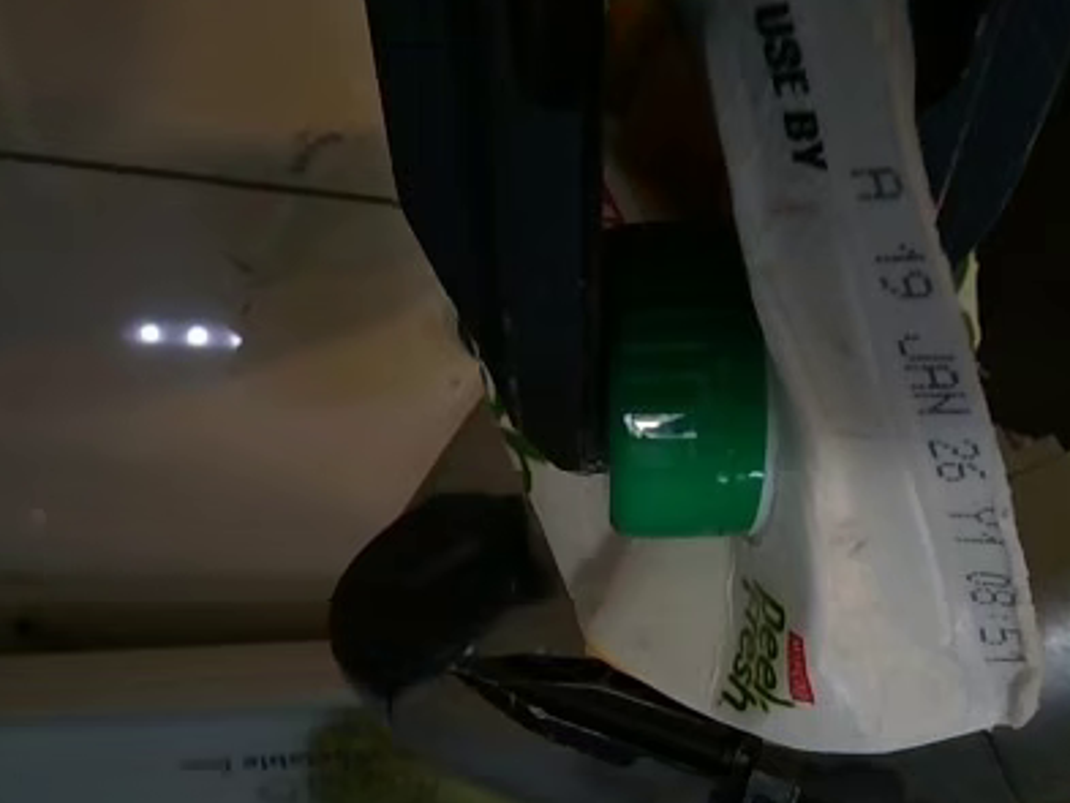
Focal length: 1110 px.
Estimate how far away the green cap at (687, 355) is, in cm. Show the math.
Physical size ≈ 2.5 cm
Endpoints: (685, 223), (690, 536)
Apparent size = sqrt((690 - 685)^2 + (536 - 223)^2) = 313 px
Distance from the camera = focal length * physical size / apparent size = 1110 * 2.5 / 313 = 8.9 cm
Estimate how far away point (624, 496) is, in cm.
9.0
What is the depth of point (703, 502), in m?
0.088
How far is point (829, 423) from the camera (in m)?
0.077
